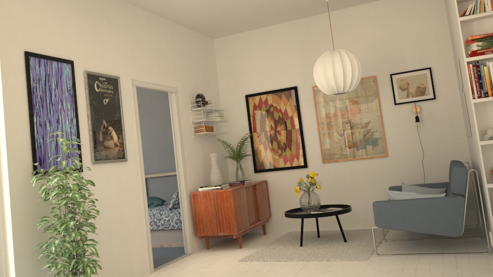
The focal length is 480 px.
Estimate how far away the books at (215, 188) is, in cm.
587.8
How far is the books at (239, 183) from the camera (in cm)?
642.9
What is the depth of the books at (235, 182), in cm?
643.1
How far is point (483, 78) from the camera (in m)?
4.08
